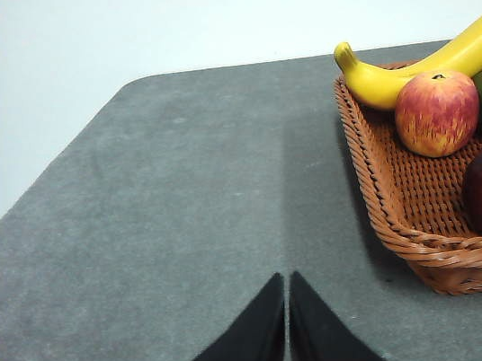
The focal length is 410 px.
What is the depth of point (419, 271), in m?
0.253
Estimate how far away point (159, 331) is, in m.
0.258
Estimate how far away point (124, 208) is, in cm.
37.5
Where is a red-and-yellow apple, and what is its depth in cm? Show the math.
Pixel: (437, 102)
Endpoints: (437, 71), (437, 156)
Apparent span = 156 - 71 = 85 px
Real span: about 7.3 cm
Distance from the camera = focal length * real span / apparent span = 410 * 7.3 / 85 = 35.2 cm
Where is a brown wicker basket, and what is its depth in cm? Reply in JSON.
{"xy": [411, 190], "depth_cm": 33.1}
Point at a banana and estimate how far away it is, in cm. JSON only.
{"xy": [375, 86], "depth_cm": 38.2}
